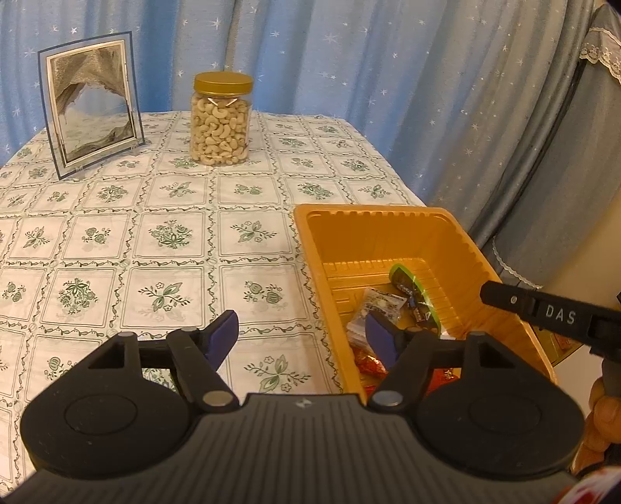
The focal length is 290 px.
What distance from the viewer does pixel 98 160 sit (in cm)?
37.9

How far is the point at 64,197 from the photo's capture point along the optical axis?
1.046 ft

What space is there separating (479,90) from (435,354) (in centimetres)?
108.9

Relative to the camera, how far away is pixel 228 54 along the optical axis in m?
0.56

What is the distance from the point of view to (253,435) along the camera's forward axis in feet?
0.16

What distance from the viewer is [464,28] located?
1.827ft

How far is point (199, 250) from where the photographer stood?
31.2 centimetres

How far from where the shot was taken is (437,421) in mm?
49

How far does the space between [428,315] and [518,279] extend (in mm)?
1141

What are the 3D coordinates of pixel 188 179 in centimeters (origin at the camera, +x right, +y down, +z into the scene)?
(-16.8, -9.7, 39.7)

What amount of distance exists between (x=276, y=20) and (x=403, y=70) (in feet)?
1.33

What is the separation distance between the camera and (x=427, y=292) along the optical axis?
328 millimetres

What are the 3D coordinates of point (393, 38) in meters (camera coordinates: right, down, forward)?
(0.261, -0.595, 0.650)

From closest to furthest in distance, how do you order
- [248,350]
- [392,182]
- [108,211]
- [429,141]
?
[248,350] → [108,211] → [392,182] → [429,141]

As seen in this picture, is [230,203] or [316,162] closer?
[230,203]

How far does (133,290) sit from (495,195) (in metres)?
1.36

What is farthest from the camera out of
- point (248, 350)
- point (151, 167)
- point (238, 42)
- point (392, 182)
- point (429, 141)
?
point (429, 141)

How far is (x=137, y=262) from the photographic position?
28.0cm

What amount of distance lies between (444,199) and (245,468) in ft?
4.38

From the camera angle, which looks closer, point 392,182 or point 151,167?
point 151,167

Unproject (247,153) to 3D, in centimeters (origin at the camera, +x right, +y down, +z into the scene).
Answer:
(-9.6, -16.0, 48.3)

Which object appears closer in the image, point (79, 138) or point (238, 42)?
point (79, 138)

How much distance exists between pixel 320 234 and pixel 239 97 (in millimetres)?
253
